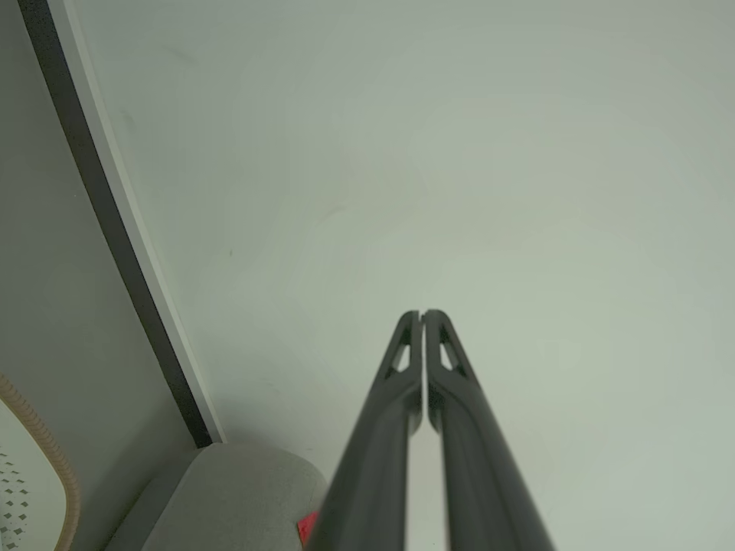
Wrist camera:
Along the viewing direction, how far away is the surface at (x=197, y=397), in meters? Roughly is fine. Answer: Maybe 0.79 meters.
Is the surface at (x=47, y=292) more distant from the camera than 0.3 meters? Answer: yes
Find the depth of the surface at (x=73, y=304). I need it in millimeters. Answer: It's about 594 millimeters away.
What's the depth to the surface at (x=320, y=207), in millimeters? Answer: Close to 581 millimeters.
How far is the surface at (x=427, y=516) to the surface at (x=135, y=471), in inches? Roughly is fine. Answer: Straight line: 26 inches.
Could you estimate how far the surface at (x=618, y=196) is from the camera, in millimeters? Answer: Roughly 512 millimeters.
